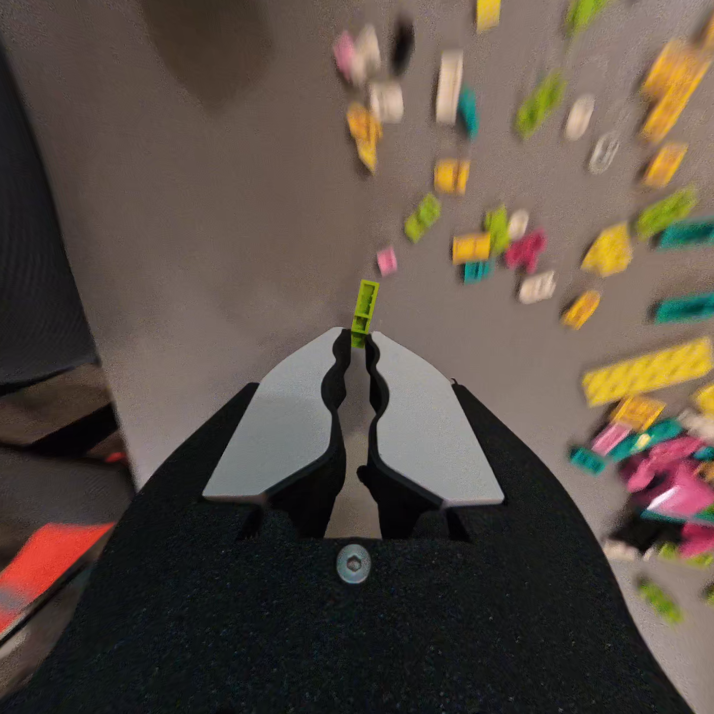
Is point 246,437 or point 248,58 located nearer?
point 246,437

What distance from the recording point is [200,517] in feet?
0.194

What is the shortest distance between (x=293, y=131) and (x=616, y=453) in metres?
0.227

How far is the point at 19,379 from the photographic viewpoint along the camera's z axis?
221mm

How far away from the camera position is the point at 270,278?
0.167 metres

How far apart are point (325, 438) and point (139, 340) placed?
0.617ft

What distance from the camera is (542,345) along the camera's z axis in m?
0.150

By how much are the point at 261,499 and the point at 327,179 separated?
5.54 inches

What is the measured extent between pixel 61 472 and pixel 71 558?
133.1cm

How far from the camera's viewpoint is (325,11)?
12.1 cm

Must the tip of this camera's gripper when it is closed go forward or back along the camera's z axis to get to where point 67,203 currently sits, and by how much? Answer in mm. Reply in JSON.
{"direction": "forward", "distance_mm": 33}

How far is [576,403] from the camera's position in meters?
0.157

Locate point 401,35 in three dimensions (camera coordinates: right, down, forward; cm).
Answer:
(1.7, -12.2, 11.4)

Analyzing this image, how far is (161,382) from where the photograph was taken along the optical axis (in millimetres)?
208

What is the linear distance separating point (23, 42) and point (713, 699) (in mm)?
564

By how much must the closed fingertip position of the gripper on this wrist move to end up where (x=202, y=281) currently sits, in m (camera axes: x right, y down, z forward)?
(-0.091, -0.034, 0.033)

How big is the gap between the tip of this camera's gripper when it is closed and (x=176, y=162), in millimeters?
131

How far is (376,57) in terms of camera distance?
121mm

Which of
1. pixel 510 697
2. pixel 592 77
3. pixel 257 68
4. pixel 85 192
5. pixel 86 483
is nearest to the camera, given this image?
pixel 510 697

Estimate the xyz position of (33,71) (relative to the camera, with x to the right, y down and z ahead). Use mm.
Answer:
(-166, -146, 153)

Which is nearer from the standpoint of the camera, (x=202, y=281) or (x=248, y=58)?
(x=248, y=58)

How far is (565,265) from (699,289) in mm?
54

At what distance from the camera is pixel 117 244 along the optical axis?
7.04 inches

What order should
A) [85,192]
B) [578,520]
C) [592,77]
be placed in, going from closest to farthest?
[578,520] < [592,77] < [85,192]

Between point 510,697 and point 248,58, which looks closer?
point 510,697

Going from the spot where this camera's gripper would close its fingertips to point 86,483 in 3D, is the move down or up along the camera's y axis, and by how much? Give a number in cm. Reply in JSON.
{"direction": "down", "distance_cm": 13.4}

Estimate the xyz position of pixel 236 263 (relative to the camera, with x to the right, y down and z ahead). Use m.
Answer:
(-0.068, -0.053, 0.168)
